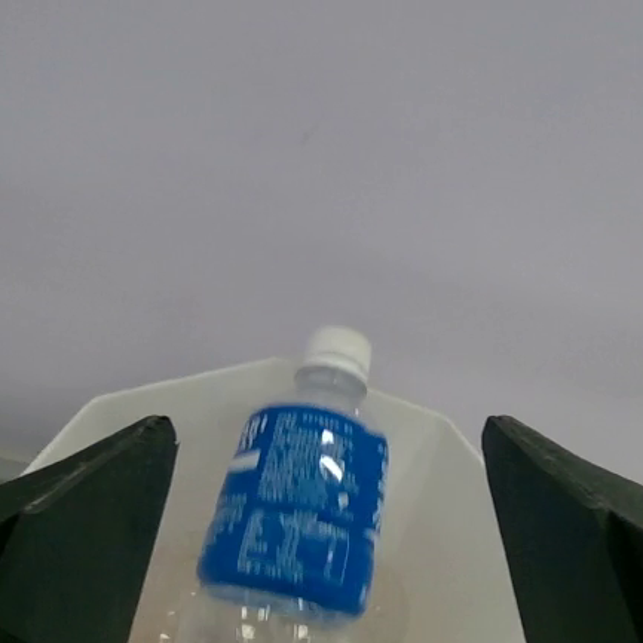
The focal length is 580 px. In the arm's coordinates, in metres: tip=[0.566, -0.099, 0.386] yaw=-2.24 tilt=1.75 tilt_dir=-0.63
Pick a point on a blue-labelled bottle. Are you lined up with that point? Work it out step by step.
Blue-labelled bottle: at (300, 511)
Going straight down, the gripper lands at: (287, 572)
Gap right in the picture: about 0.002 m
Gap up in the picture: about 0.017 m
Picture right, in the arm's axes = (cos(yaw), sin(yaw)) = (cos(-2.24), sin(-2.24)) = (-0.620, -0.784)
Picture up, in the arm's axes = (-sin(yaw), cos(yaw)) = (0.784, -0.620)
Move = gap right * picture right + gap up * picture up = 0.002 * (-0.620, -0.784) + 0.017 * (0.784, -0.620) = (0.012, -0.012) m
Target = tip + move = (0.566, -0.099) + (0.012, -0.012) = (0.578, -0.111) m
Length of the move = sqrt(0.012^2 + (-0.012)^2) = 0.017 m
Lined up (within 0.02 m)? 0.017 < 0.02, so yes
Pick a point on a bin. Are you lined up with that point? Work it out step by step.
Bin: at (456, 446)
Going straight down, the gripper lands at: (287, 572)
Gap right in the picture: about 0.074 m
Gap up in the picture: about 0.077 m
Picture right, in the arm's axes = (cos(yaw), sin(yaw)) = (cos(-2.24), sin(-2.24)) = (-0.620, -0.784)
Picture up, in the arm's axes = (-sin(yaw), cos(yaw)) = (0.784, -0.620)
Move = gap right * picture right + gap up * picture up = 0.074 * (-0.620, -0.784) + 0.077 * (0.784, -0.620) = (0.014, -0.106) m
Target = tip + move = (0.566, -0.099) + (0.014, -0.106) = (0.580, -0.205) m
Length of the move = sqrt(0.014^2 + (-0.106)^2) = 0.107 m
Lined up (within 0.02 m)? 0.107 >= 0.02, so no
